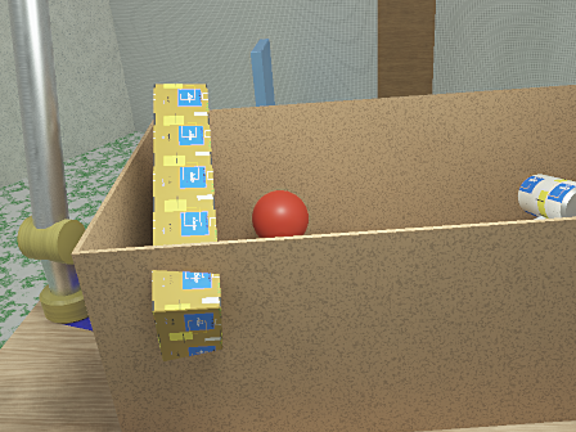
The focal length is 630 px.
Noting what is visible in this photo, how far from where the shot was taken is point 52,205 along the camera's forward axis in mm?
779

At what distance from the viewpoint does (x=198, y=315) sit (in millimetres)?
506

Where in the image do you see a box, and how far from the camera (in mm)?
[184,220], 555 mm

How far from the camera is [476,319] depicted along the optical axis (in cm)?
54.2

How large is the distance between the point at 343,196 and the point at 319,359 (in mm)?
399

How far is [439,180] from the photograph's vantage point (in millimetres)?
913

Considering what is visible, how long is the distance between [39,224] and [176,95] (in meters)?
0.26

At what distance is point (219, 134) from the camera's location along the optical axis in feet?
2.90

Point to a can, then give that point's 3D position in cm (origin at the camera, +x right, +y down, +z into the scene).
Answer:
(559, 198), at (30.6, -1.9, 70.6)

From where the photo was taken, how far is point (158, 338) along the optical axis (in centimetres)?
52.7

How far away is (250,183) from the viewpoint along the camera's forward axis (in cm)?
91.3

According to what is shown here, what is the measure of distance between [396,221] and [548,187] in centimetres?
24.6

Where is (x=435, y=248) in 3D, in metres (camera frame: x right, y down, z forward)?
(0.120, 0.027, 0.513)

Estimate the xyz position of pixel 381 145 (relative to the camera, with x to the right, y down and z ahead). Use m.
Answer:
(0.130, -0.097, 0.891)

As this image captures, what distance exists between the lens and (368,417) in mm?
589
